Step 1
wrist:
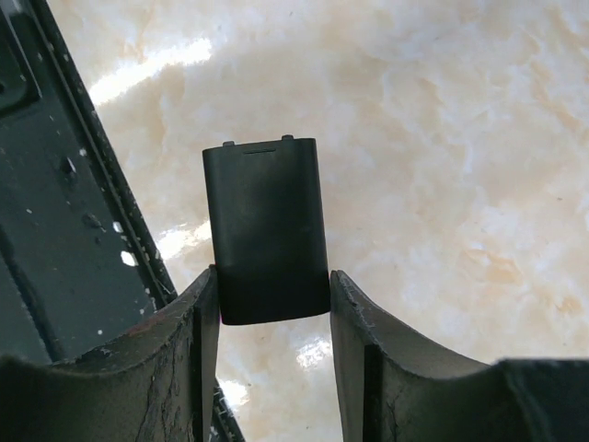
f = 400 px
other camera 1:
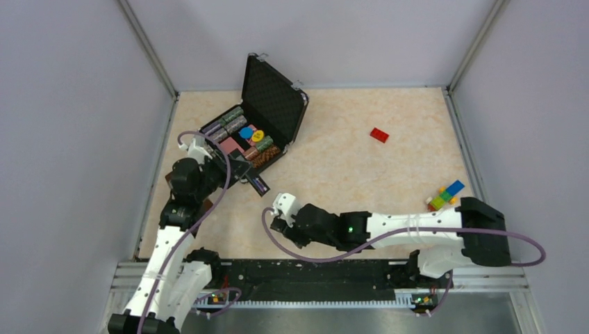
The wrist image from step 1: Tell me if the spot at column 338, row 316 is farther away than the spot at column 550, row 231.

no

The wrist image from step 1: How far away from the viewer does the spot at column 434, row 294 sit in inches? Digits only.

9

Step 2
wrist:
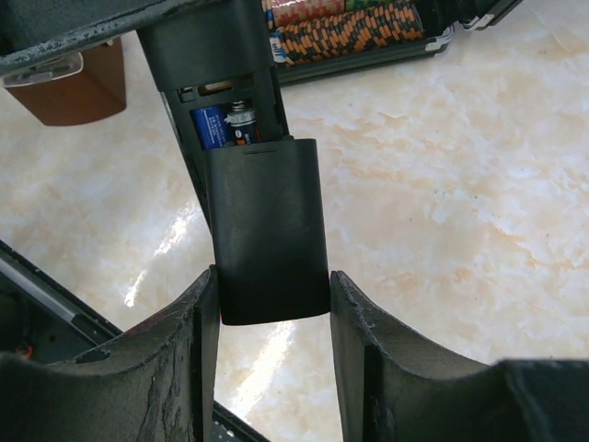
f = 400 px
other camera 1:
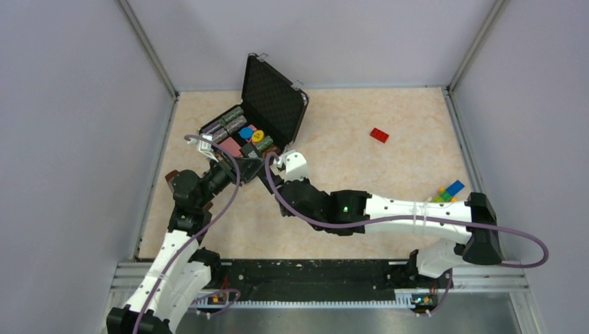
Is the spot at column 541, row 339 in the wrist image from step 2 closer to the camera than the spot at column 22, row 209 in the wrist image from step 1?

no

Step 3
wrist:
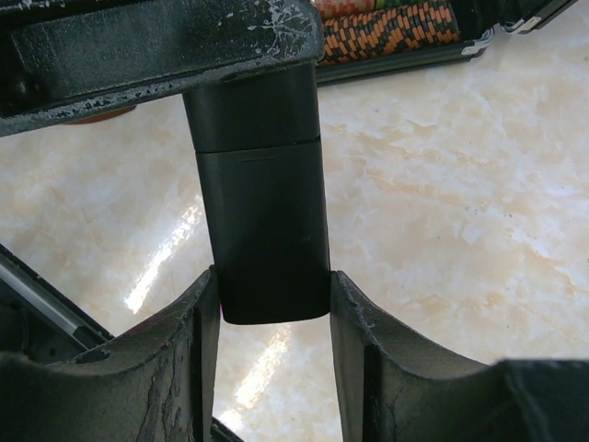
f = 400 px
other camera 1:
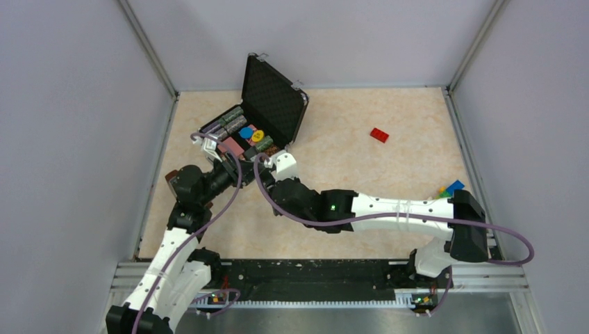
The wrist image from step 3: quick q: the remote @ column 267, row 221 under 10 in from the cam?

yes

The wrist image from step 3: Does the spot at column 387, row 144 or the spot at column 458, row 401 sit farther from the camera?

spot at column 387, row 144

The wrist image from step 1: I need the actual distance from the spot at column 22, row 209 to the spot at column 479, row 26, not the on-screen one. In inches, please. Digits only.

11

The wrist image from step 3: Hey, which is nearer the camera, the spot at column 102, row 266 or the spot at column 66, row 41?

spot at column 66, row 41

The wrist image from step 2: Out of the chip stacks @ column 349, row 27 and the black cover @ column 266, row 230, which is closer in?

black cover

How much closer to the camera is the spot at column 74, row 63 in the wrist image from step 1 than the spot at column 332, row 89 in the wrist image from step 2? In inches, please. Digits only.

7

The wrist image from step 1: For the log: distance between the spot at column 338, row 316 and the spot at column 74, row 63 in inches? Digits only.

8

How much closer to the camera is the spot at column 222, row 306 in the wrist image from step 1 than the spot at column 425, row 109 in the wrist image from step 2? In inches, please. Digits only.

10

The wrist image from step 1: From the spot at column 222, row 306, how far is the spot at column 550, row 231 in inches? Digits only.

8

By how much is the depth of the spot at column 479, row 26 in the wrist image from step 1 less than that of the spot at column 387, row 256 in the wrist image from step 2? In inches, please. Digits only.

5

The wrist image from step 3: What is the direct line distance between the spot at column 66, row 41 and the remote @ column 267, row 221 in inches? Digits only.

3

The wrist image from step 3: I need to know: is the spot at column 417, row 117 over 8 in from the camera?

yes

